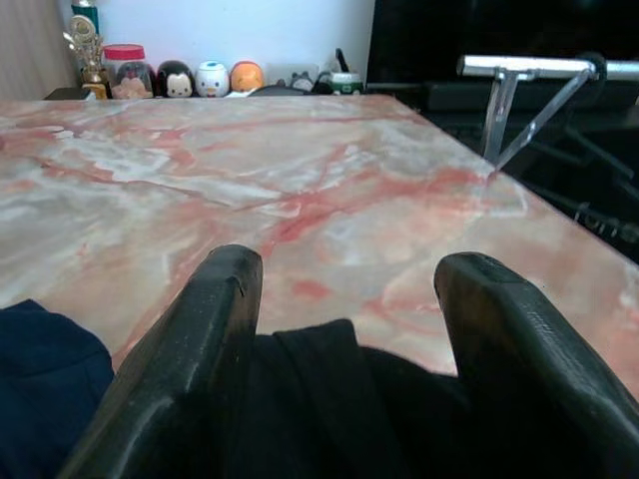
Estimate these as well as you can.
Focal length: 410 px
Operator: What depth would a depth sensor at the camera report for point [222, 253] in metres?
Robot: 0.091 m
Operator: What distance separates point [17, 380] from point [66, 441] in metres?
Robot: 0.044 m
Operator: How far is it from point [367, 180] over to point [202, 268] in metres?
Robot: 0.364 m
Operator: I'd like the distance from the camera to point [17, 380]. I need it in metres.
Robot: 0.183 m
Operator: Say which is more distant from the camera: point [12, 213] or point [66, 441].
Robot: Point [12, 213]
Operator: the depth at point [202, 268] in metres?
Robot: 0.082 m
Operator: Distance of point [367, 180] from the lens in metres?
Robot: 0.432 m
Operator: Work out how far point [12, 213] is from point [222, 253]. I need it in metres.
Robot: 0.363 m
